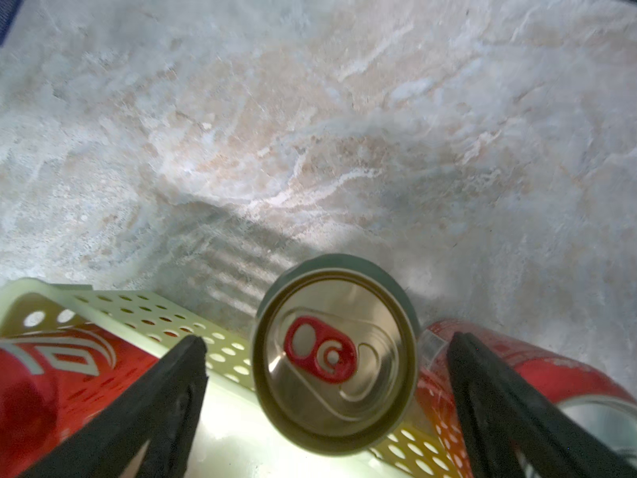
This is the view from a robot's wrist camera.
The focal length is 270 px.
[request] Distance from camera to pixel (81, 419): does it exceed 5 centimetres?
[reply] yes
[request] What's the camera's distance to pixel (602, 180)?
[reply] about 21.1 centimetres
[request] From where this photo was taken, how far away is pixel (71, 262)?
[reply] about 21.7 centimetres
